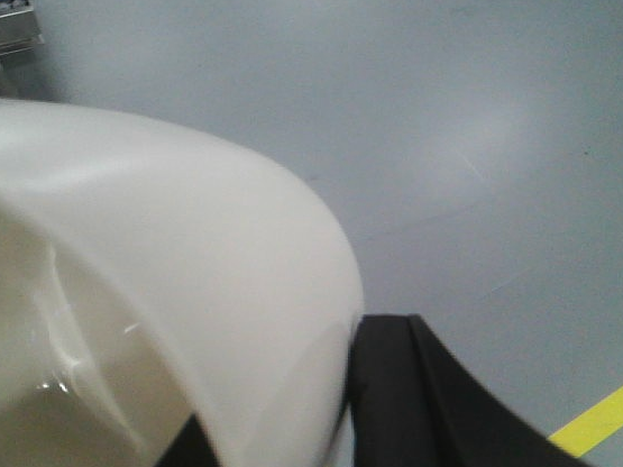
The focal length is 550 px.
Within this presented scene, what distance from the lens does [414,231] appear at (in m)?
1.302

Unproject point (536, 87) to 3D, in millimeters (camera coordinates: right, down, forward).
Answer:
(613, -401, 1488)

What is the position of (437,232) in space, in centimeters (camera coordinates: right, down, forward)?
(29.7, -0.1, 130.4)

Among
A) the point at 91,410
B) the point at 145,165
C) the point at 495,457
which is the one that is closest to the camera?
the point at 495,457

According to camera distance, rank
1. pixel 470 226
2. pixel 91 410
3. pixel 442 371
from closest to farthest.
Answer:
pixel 442 371 → pixel 91 410 → pixel 470 226

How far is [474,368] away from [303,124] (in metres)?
0.703

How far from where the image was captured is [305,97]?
4.669 ft

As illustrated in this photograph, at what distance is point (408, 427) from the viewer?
0.091 m

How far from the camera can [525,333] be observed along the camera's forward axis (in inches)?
48.76

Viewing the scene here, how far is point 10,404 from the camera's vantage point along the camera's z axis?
0.585 ft

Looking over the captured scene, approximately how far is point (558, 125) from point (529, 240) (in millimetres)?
360

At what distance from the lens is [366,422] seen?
9.4 cm

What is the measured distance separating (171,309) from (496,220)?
51.49 inches

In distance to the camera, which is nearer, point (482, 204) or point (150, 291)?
point (150, 291)

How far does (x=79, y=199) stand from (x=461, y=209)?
1.269m

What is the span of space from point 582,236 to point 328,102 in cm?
70.8

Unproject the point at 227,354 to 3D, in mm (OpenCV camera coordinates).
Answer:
(-15, 21, 100)

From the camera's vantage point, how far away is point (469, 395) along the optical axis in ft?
0.298

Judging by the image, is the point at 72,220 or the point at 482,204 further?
the point at 482,204

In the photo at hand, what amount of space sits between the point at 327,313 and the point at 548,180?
4.584 feet

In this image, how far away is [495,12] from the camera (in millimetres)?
1588

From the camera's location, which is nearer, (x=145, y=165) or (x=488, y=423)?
(x=488, y=423)

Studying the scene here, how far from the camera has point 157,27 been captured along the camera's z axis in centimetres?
146.1
